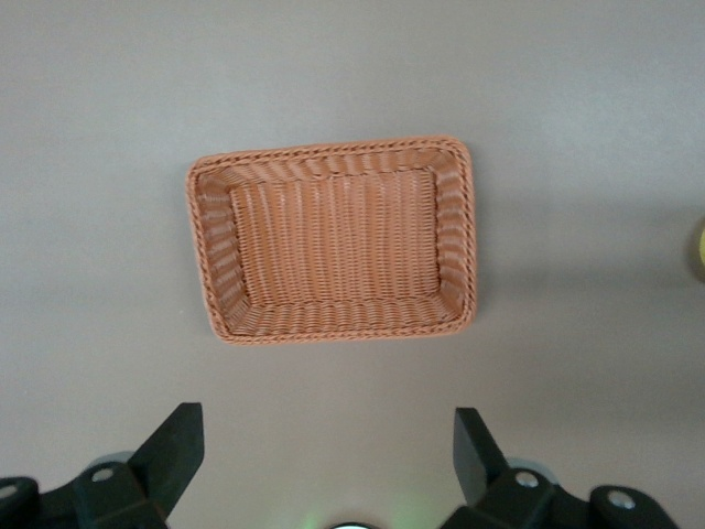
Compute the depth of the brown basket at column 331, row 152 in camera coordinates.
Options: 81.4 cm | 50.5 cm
50.5 cm
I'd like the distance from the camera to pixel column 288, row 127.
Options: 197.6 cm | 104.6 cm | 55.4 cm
55.4 cm
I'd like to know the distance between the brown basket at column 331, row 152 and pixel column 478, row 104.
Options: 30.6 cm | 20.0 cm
20.0 cm
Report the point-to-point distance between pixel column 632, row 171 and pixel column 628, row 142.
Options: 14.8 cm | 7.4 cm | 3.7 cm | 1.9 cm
3.7 cm
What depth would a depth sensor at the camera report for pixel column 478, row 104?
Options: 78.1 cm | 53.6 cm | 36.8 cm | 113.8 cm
53.6 cm
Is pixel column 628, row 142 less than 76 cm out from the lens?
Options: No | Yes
Yes
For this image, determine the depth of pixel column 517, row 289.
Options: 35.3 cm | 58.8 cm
58.8 cm
